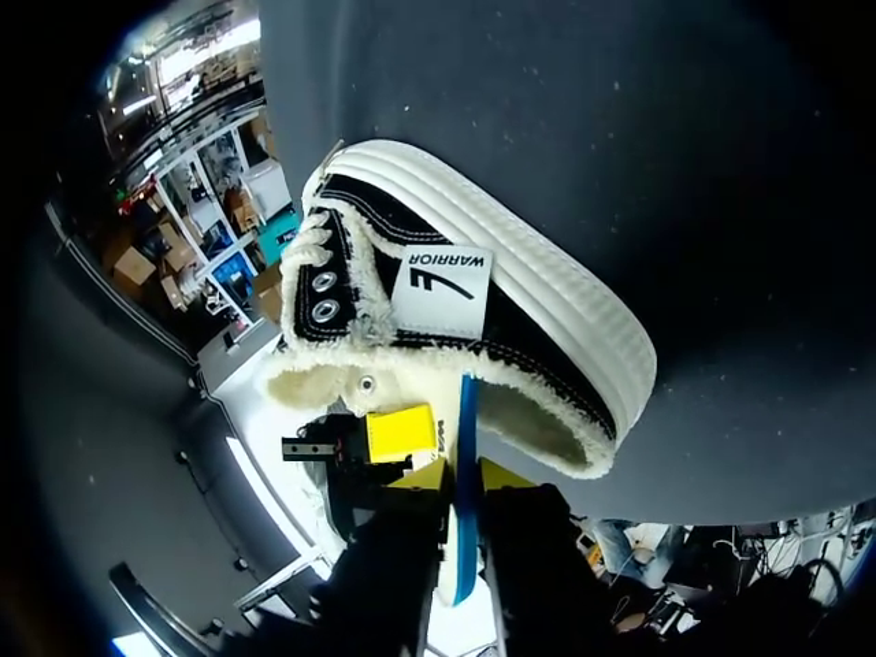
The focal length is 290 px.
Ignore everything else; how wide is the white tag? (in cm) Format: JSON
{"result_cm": 3.4}
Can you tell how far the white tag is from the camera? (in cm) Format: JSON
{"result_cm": 10.1}
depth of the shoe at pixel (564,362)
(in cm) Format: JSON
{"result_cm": 9.3}
